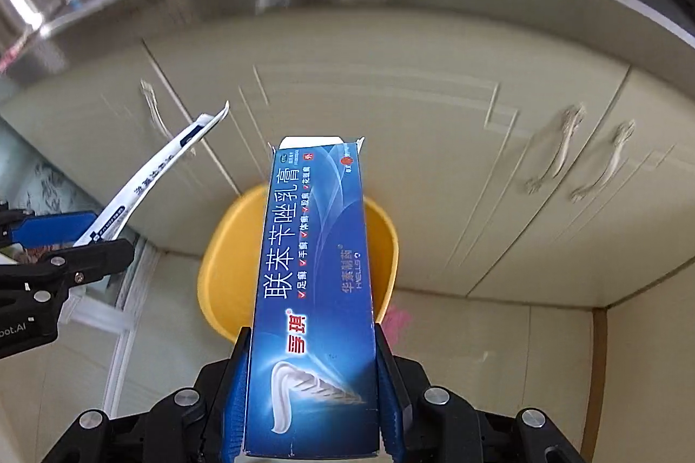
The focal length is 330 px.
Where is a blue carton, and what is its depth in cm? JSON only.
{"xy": [313, 383], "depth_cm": 8.9}
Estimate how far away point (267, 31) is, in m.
0.22
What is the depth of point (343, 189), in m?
0.13
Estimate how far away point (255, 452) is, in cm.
7.8
